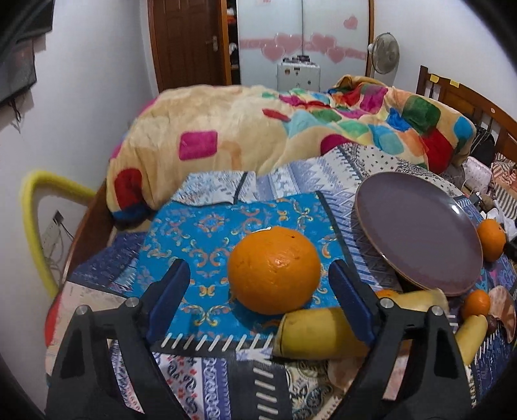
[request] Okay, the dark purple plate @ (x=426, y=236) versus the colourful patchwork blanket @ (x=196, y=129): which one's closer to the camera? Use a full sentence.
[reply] Checking the dark purple plate @ (x=426, y=236) against the colourful patchwork blanket @ (x=196, y=129), the one with less depth is the dark purple plate.
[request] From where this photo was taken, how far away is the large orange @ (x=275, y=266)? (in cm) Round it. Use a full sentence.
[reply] The camera sees the large orange @ (x=275, y=266) at a depth of 11 centimetres.
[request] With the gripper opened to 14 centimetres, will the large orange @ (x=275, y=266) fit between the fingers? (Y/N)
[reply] Y
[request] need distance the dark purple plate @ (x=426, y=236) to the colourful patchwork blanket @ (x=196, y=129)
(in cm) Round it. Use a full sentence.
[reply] In the real scene, the dark purple plate @ (x=426, y=236) and the colourful patchwork blanket @ (x=196, y=129) are separated by 49 centimetres, point to point.
